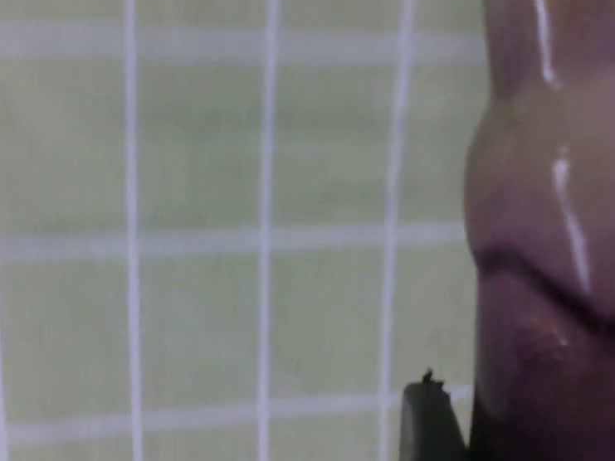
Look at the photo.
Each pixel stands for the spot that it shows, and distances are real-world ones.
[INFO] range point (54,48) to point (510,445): 16.1 centimeters
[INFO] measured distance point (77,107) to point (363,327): 10.8 centimeters
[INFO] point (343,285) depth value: 23.3 centimeters
